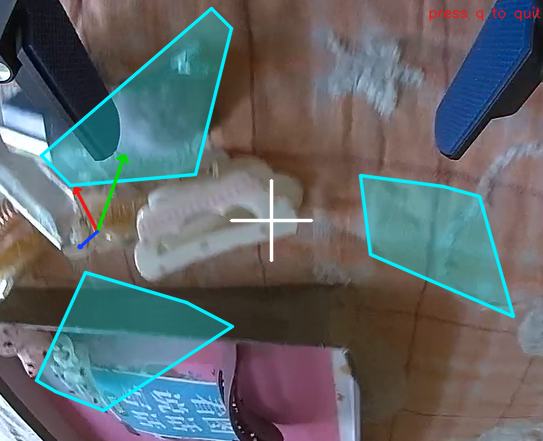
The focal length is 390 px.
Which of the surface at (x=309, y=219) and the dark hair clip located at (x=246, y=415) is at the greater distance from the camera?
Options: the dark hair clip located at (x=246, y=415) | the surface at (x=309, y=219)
the dark hair clip located at (x=246, y=415)
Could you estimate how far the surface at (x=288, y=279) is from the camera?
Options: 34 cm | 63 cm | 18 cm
18 cm
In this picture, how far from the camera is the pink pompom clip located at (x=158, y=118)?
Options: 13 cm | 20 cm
13 cm
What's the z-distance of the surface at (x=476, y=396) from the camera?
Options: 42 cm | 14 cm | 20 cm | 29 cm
20 cm
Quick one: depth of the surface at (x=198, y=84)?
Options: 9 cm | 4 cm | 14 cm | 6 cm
14 cm
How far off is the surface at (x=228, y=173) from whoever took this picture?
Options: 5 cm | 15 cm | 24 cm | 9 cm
15 cm
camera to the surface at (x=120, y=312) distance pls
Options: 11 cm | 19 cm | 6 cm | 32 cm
19 cm
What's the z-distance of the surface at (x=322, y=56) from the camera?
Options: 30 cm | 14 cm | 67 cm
14 cm
